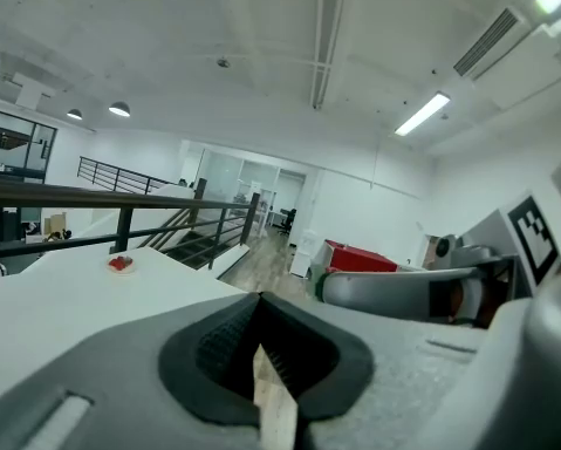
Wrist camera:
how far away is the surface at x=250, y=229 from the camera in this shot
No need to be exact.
Close to 381 centimetres.
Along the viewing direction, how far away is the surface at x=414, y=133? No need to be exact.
Roughly 300 centimetres from the viewpoint.
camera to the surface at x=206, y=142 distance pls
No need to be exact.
It's 371 centimetres away.
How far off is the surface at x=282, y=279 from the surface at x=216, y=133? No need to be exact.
About 349 centimetres.
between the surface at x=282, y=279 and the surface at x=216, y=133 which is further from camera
The surface at x=216, y=133 is the farther one.
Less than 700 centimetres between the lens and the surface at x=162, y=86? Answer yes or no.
yes
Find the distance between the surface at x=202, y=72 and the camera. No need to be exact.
289 centimetres.
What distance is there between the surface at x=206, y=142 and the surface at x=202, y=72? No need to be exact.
Close to 168 centimetres.
